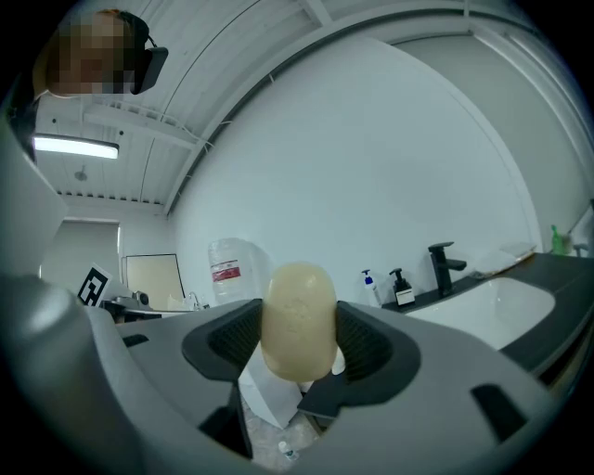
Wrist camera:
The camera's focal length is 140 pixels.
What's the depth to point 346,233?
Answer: approx. 60.9 cm
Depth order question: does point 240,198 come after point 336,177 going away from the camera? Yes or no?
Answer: yes
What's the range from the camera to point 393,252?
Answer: approx. 50.2 cm
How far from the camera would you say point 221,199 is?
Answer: approx. 119.7 cm
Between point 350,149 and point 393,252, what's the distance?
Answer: approx. 51.4 cm
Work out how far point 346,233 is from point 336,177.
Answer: approx. 27.3 cm
